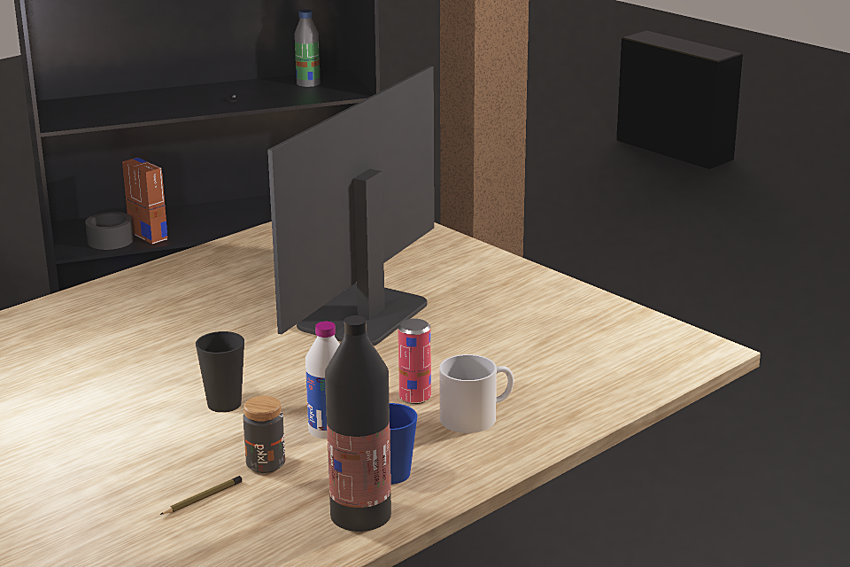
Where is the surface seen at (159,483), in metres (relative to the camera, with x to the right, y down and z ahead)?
(-0.397, 0.299, 2.213)

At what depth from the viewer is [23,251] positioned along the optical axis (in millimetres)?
4632

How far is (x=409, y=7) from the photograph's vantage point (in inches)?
291.05

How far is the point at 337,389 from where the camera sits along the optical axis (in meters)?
2.01

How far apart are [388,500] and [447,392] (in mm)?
275

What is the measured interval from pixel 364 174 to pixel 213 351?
42.8 cm

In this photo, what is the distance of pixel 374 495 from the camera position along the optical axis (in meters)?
2.08

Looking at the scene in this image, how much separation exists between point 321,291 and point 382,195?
0.21 meters

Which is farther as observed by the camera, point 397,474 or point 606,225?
point 606,225

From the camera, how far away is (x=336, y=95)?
323.2 cm

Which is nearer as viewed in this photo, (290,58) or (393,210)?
(393,210)

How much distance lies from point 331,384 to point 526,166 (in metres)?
3.37

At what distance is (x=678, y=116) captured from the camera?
5287 mm

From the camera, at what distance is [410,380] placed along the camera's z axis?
2405 mm

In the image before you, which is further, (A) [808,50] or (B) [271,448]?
(A) [808,50]

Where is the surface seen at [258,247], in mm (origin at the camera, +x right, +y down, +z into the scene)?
(-341, -73, 3022)

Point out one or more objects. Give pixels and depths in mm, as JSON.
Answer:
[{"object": "cup", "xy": [221, 369], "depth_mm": 2364}, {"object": "can", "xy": [414, 361], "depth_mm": 2389}]

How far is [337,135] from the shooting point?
8.251 ft
